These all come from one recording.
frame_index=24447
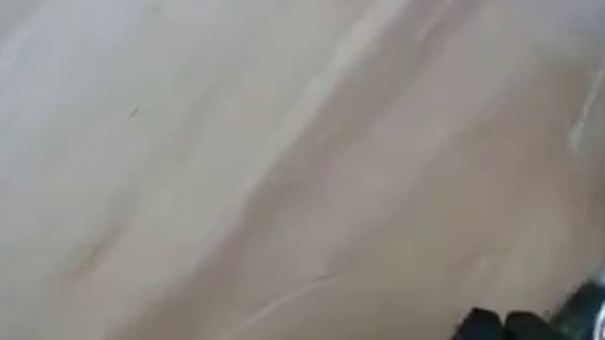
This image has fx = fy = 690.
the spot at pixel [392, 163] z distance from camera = 10.3 centimeters.
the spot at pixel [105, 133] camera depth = 10.9 centimeters.
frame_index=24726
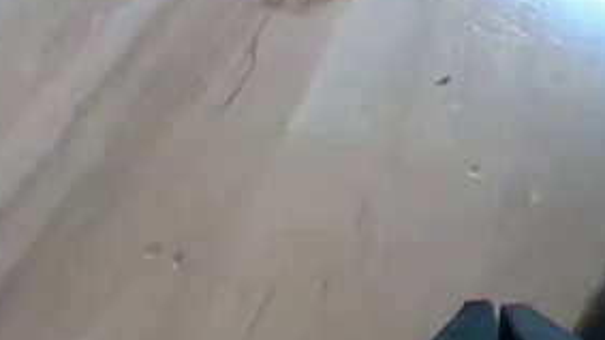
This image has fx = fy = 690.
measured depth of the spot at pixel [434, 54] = 14.7 centimeters.
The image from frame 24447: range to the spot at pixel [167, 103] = 11.1 centimeters.
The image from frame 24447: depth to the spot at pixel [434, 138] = 10.3 centimeters.
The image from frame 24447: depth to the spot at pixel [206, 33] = 11.5 centimeters.
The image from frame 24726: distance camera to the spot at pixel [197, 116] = 13.5 centimeters.
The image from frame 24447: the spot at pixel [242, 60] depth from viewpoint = 11.3 centimeters.
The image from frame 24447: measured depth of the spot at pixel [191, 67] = 11.3 centimeters.
